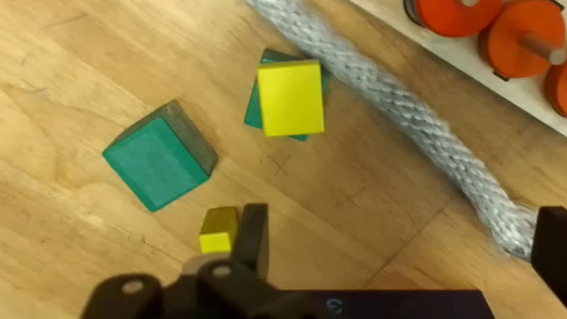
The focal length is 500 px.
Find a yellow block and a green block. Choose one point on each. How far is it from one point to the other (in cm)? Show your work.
Yellow block: pixel (288, 80), depth ≈ 20.7 cm
Green block: pixel (161, 156), depth ≈ 21.5 cm
Difference across the image ≈ 6.4 cm
Depth difference = 21.5 - 20.7 = 0.8 cm
Total distance = sqrt(difference across the image^2 + depth difference^2) = sqrt(6.4^2 + 0.8^2) = 6.4 cm
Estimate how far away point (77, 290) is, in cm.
30.6
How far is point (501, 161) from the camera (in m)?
0.266
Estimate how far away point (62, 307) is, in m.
0.311
